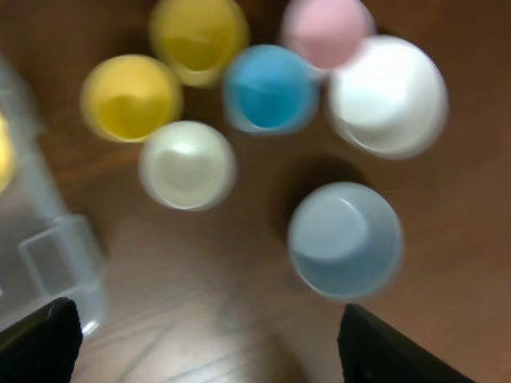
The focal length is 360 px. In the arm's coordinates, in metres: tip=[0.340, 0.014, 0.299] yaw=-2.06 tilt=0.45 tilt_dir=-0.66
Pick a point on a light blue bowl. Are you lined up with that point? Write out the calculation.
Light blue bowl: at (345, 236)
Spot straight below the gripper: (182, 234)
Gap right in the picture ≈ 0.187 m
Gap up in the picture ≈ -0.001 m
Picture right, in the arm's axes = (cos(yaw), sin(yaw)) = (cos(-2.06), sin(-2.06)) = (-0.470, -0.883)
Picture up, in the arm's axes = (-sin(yaw), cos(yaw)) = (0.883, -0.470)
Move = gap right × picture right + gap up × picture up = 0.187 × (-0.470, -0.883) + (-0.001) × (0.883, -0.470) = (-0.089, -0.165) m
New position = tip + move = (0.340, 0.014) + (-0.089, -0.165) = (0.251, -0.151) m
Distance to move = √((-0.089)² + (-0.165)²) = 0.187 m
Lined up (within 0.02 m)? 0.187 ≥ 0.02, so no
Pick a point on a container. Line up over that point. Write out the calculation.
Container: at (18, 247)
Spot straight below the gripper: (182, 234)
Gap right in the picture ≈ -0.179 m
Gap up in the picture ≈ -0.014 m
Picture right, in the arm's axes = (cos(yaw), sin(yaw)) = (cos(-2.06), sin(-2.06)) = (-0.470, -0.883)
Picture up, in the arm's axes = (-sin(yaw), cos(yaw)) = (0.883, -0.470)
Move = gap right × picture right + gap up × picture up = -0.179 × (-0.470, -0.883) + (-0.014) × (0.883, -0.470) = (0.072, 0.165) m
New position = tip + move = (0.340, 0.014) + (0.072, 0.165) = (0.412, 0.179) m
Distance to move = √(0.072² + 0.165²) = 0.180 m
Lined up already (within 0.02 m)? 0.180 ≥ 0.02, so no
